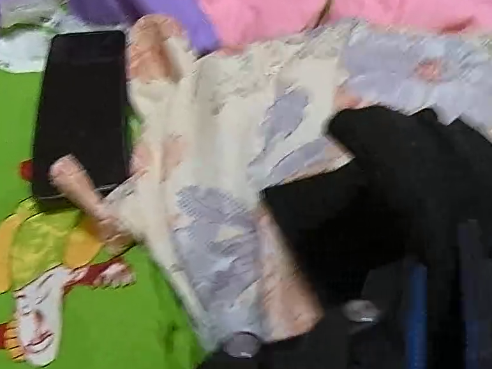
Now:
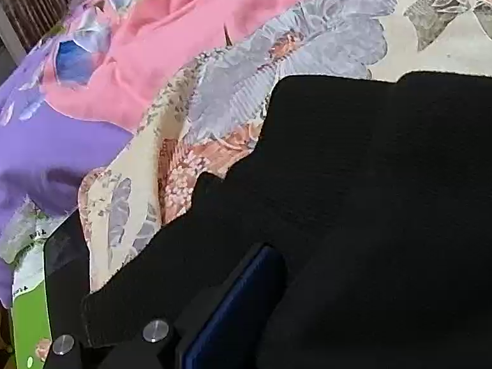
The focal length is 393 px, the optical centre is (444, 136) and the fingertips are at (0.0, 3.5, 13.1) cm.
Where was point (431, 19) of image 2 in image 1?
out of view
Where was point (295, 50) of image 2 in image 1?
[441, 82]
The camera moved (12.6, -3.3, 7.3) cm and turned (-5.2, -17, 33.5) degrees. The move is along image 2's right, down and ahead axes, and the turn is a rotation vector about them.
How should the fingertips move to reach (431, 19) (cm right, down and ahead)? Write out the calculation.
In image 1: out of view, so can't triangulate
Estimated depth ≈ 20.4 cm
Right of the camera = (x − centre x) × depth / focal length = (431 − 444) × 20.4 / 393 = -0.7 cm
Down from the camera = (y − centre y) × depth / focal length = (19 − 136) × 20.4 / 393 = -6.1 cm
Offset = (right, down, depth) − fingertips = (-0.7, -6.1, 20.4) − (0.0, 3.5, 13.1) = (-0.7, -9.6, 7.3) cm
Is that point where the fingertips would close? no
